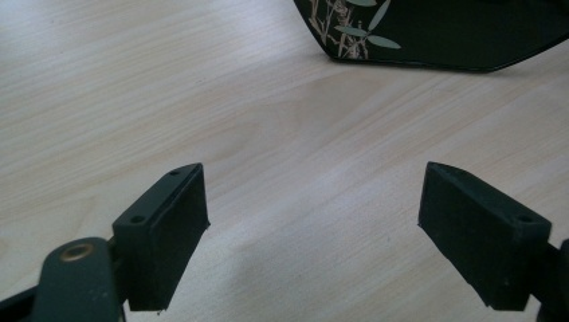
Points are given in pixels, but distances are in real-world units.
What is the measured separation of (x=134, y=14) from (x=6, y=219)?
16.6cm

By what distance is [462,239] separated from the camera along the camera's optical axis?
77mm

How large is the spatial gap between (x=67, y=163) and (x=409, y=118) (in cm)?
19.7

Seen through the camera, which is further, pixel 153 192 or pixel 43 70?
pixel 43 70

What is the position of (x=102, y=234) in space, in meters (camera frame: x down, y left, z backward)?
(0.036, 0.090, -0.143)

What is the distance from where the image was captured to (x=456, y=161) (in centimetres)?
15.5

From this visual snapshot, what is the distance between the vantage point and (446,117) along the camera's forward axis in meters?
0.169

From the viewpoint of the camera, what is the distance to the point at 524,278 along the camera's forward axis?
2.57 inches

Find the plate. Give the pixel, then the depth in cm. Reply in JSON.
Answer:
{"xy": [435, 34], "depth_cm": 16.6}

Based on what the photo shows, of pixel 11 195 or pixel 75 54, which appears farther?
pixel 75 54

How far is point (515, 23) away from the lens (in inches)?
6.06

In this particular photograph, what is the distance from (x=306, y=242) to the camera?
0.138m

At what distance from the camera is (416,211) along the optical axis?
143mm

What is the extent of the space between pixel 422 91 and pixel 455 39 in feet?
0.109

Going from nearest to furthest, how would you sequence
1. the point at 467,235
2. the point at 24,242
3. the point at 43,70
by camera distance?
the point at 467,235
the point at 24,242
the point at 43,70

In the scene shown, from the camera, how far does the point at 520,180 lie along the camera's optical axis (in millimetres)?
149

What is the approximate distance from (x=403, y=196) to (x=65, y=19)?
27.6cm

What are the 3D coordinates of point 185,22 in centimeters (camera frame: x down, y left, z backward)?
(-10.5, 7.5, -21.8)
